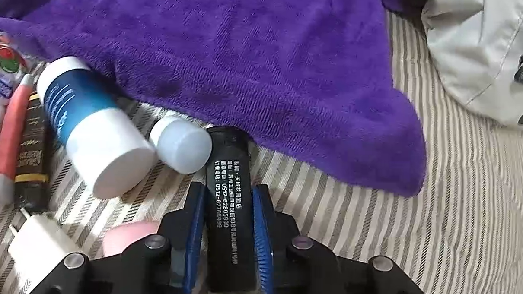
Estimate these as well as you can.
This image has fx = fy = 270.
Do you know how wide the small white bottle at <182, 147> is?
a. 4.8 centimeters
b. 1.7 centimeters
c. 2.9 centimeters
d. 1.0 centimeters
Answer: c
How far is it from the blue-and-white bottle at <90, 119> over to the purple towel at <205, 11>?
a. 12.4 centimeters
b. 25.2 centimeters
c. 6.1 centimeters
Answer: a
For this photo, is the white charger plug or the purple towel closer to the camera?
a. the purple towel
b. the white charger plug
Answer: b
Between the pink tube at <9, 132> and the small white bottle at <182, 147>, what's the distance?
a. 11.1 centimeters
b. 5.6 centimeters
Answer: a
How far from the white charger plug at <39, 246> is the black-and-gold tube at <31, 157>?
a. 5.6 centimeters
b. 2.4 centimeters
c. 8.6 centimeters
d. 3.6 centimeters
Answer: a
